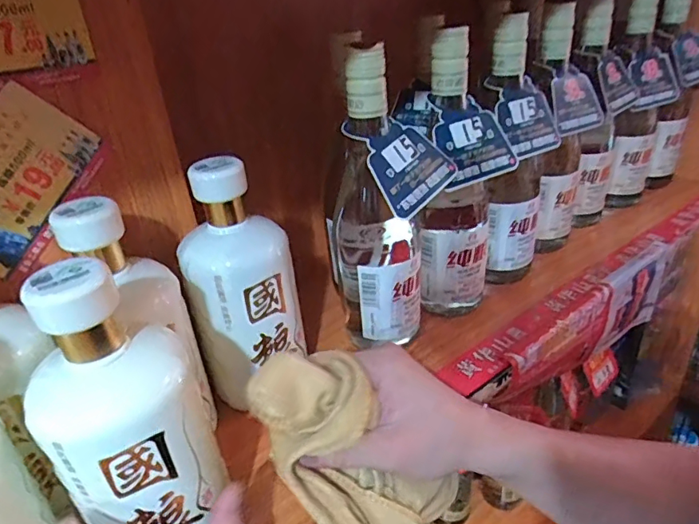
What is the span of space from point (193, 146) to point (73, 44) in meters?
0.269

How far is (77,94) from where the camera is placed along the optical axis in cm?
33.4

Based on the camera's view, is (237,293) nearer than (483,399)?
Yes

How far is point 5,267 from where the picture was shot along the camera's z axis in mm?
340

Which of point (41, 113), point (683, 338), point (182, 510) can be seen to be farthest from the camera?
point (683, 338)

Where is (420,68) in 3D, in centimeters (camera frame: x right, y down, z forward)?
(6.8, -18.4, 50.0)

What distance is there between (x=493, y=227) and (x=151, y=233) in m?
0.315

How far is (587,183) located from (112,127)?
0.510 m

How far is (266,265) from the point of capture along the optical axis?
38.3 cm

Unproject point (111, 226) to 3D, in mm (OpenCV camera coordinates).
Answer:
(-144, -21, 321)

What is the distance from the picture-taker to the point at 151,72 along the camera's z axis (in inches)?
14.04

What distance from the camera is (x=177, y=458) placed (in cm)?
27.2

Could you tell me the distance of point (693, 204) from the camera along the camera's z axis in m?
0.676

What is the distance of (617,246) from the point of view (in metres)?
0.608

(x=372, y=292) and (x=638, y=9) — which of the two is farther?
(x=638, y=9)

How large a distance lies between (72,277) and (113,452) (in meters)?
0.084

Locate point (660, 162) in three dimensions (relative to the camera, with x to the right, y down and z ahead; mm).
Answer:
(432, -139, 720)

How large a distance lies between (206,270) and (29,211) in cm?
11.5

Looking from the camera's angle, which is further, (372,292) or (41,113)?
(372,292)

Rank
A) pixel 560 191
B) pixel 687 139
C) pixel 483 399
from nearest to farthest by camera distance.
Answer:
pixel 483 399, pixel 560 191, pixel 687 139

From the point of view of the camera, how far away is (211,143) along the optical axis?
592mm

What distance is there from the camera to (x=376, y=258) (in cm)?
48.5

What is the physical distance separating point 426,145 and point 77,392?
29.3 cm
